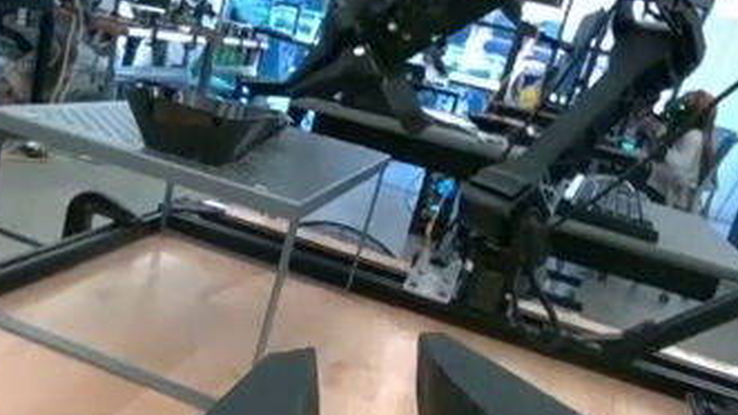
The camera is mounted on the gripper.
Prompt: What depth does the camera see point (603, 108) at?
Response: Approx. 77.8 cm

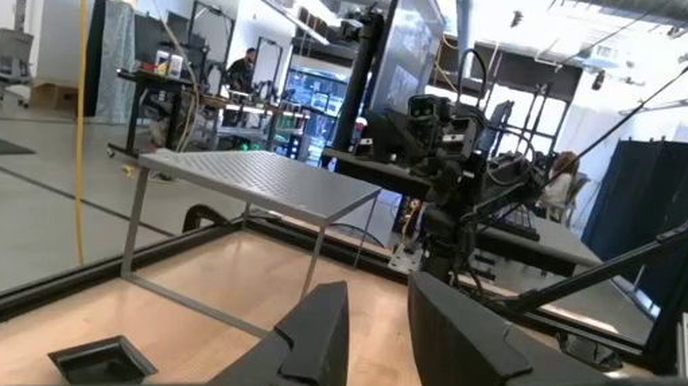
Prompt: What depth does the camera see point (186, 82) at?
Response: Approx. 408.8 cm

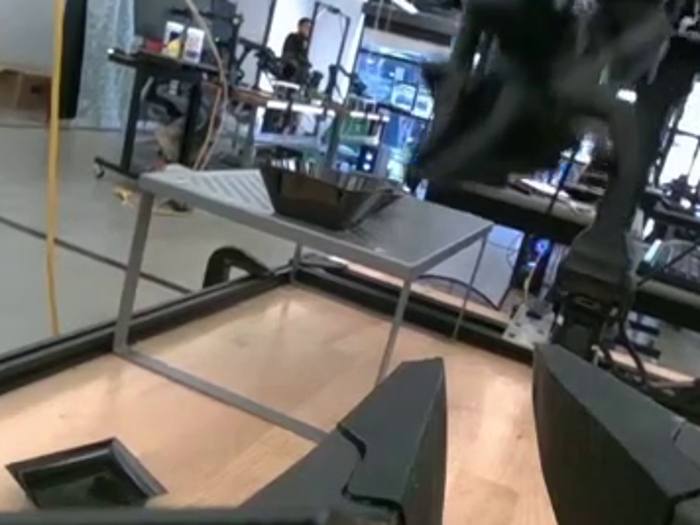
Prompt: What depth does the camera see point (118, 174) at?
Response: Approx. 458.9 cm

